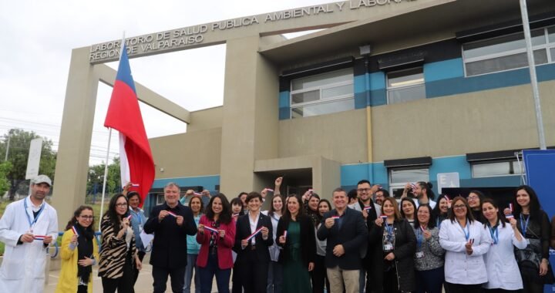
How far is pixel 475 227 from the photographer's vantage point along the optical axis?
4.68 meters

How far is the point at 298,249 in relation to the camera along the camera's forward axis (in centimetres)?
537

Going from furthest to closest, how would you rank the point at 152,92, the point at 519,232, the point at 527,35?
the point at 152,92
the point at 527,35
the point at 519,232

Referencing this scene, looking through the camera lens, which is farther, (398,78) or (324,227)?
(398,78)

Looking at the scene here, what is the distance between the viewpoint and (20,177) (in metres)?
38.8

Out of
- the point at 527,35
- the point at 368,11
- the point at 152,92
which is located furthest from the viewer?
the point at 152,92

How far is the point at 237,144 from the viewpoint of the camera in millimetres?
12047

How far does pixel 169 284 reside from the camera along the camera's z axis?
8203mm

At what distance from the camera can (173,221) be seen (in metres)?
5.11

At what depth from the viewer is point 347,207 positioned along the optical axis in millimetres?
5320

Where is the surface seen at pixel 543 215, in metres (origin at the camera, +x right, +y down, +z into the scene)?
(3.33, 0.87, 4.70)

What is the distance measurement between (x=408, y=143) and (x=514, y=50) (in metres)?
3.50

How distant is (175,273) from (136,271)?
612mm

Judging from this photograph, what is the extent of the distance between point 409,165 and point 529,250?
5692mm

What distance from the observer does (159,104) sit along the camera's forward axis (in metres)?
17.2

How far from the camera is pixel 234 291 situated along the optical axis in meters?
5.48

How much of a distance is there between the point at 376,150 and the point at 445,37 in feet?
12.1

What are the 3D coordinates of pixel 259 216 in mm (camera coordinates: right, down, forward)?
(-266, 1024, 5504)

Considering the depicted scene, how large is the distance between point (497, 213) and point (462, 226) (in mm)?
470

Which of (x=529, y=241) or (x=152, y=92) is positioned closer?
(x=529, y=241)

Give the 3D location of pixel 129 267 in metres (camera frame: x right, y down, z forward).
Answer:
(-1.93, 1.57, 4.89)

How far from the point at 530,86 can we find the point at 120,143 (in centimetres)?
960

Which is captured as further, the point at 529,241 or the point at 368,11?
the point at 368,11
